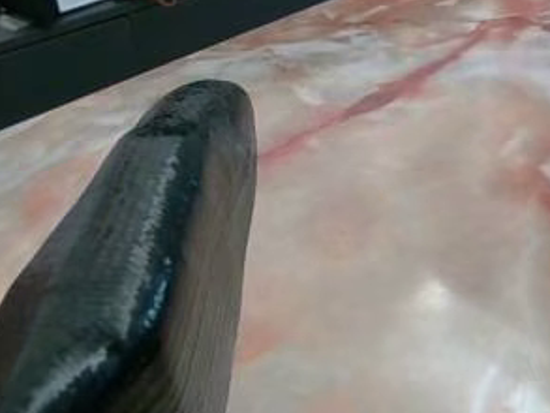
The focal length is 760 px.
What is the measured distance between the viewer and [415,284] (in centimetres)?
26.7

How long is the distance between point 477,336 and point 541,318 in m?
0.023

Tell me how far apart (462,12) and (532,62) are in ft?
0.312

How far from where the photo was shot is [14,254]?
0.333m

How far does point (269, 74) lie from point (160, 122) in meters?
0.372

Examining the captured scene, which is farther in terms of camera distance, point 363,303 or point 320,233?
point 320,233

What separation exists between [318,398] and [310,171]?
13.5 centimetres

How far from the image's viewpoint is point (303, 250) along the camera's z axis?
11.58 inches

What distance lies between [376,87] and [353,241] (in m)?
0.140

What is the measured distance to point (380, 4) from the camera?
514mm

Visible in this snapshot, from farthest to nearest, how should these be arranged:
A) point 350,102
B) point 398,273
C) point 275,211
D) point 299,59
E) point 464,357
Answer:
point 299,59, point 350,102, point 275,211, point 398,273, point 464,357

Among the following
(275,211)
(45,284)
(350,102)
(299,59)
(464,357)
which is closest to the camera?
(45,284)

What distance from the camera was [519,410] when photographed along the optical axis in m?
0.214

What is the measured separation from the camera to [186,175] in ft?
0.229

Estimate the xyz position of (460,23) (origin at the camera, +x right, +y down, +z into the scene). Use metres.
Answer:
(0.118, -0.117, 0.465)

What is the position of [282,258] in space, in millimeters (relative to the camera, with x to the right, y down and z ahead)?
(3, 19, 293)

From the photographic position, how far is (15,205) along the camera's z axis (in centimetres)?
36.8

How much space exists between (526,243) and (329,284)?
0.075 meters

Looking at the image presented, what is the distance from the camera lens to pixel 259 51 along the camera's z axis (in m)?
0.475

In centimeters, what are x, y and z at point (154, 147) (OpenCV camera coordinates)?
(-1.1, -0.6, 7.4)

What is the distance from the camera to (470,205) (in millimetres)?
300

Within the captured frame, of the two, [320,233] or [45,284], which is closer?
[45,284]
